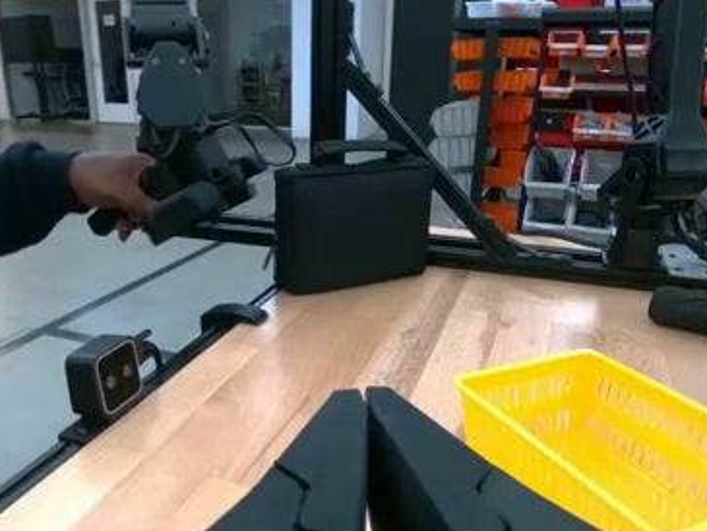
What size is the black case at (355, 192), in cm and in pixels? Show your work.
Actual size ~ 16.8 cm
Opposite edges: (355, 142), (355, 285)
Apparent size = 285 - 142 = 143 px
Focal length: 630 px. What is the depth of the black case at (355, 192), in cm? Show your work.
Depth = focal length * actual size / apparent size = 630 * 16.8 / 143 = 74.0 cm
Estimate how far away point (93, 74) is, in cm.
471.1
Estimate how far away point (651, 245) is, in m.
0.68
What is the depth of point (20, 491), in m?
0.38
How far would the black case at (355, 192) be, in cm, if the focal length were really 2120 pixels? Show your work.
Depth = focal length * actual size / apparent size = 2120 * 16.8 / 143 = 249.1 cm
